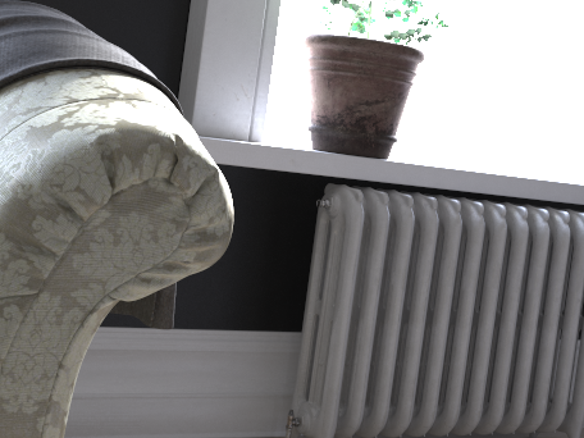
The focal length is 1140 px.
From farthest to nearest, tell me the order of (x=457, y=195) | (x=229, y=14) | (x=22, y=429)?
(x=457, y=195), (x=229, y=14), (x=22, y=429)

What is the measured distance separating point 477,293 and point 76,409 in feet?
4.13

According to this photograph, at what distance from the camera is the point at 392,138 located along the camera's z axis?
3388 mm

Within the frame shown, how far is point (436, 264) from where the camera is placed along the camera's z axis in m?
3.50

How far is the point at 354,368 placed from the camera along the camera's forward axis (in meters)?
3.35

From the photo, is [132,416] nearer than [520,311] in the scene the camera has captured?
Yes

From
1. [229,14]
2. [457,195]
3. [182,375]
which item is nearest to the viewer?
[229,14]

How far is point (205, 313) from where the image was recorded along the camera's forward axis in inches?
138

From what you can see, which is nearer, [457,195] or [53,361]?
[53,361]

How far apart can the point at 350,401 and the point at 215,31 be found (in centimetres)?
114

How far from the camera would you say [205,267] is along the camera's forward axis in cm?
166

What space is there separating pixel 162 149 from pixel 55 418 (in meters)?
0.39

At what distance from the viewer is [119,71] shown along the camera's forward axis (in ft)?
6.25

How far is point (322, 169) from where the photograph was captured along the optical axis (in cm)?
328

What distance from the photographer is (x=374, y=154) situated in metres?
3.37

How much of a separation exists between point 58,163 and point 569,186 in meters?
2.47

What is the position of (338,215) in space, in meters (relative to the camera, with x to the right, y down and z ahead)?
(0.14, -0.01, 3.32)

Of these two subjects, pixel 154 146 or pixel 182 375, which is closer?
pixel 154 146

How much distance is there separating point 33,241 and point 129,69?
46 cm

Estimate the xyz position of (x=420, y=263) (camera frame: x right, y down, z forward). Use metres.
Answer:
(0.39, 0.13, 3.39)

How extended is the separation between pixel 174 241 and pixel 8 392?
0.29 meters

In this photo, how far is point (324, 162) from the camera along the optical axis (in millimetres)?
3279

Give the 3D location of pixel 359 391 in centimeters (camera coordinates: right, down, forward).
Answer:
(20, 50, 333)
